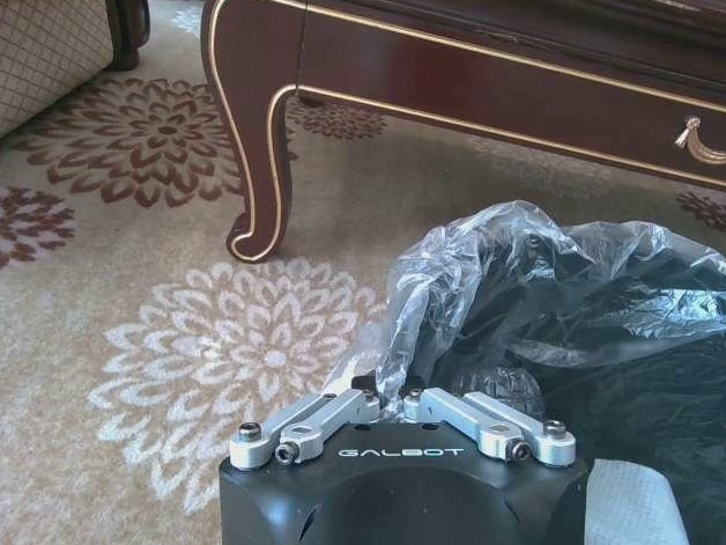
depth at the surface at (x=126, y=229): 77 cm
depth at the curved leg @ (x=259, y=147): 63 cm
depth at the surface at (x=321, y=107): 128 cm
